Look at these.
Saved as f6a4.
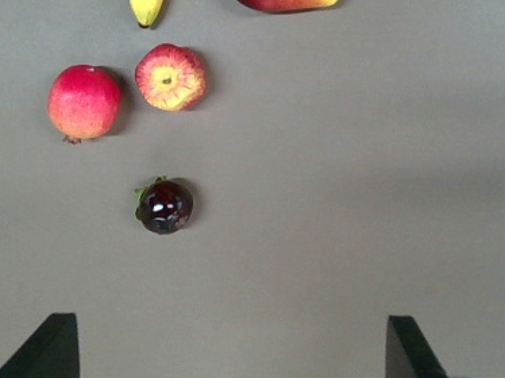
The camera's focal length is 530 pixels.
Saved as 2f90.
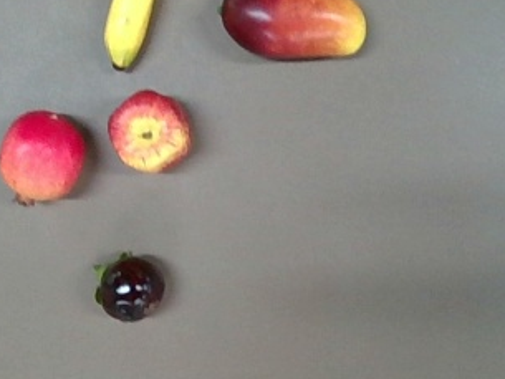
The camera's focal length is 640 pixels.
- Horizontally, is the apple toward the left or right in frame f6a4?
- left
